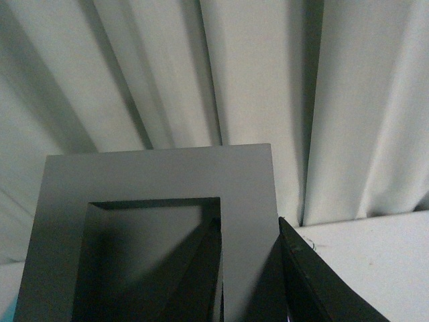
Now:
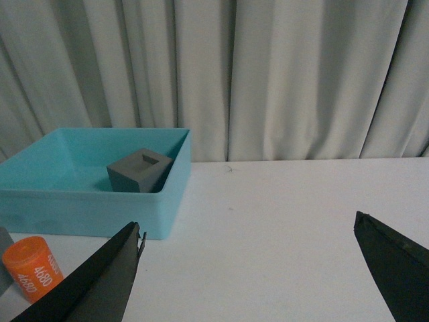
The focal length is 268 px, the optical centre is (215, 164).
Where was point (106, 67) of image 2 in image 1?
[106, 147]
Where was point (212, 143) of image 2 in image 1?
[279, 211]
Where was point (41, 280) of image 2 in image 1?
out of view
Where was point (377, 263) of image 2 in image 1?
on the gripper
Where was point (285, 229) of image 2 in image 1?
out of view
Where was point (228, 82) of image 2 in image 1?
[304, 132]
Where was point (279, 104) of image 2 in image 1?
[390, 149]
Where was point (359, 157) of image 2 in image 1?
out of view
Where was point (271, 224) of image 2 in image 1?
out of view
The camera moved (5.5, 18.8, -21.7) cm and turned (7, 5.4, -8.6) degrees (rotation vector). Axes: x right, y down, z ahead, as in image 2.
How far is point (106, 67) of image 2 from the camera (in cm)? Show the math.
In image 1: (106, 147)
Lens distortion: small
With the camera's turn undone = (106, 147) rotated by (-7, -5.4, 8.6) degrees = (77, 161)
Parallax in y = 161 - 67 = 94 px
Pixels from centre = 161 - 164 = -3 px
Depth = (focal length * move down - pixels from centre * move ahead) / parallax = (268 * 18.8 - (-3) * (-21.7)) / 94 = (5038.4 - 65.1) / 94 = 4973.3 / 94 = 52.9 cm
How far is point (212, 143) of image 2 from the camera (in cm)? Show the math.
In image 1: (279, 211)
Lens distortion: small
With the camera's turn undone = (279, 211) rotated by (-7, -5.4, 8.6) degrees = (244, 252)
Parallax in y = 252 - 143 = 109 px
Pixels from centre = 252 - 164 = 88 px
Depth = (focal length * move down - pixels from centre * move ahead) / parallax = (268 * 18.8 - 88 * (-21.7)) / 109 = (5038.4 - (-1909.6)) / 109 = 6948 / 109 = 63.7 cm
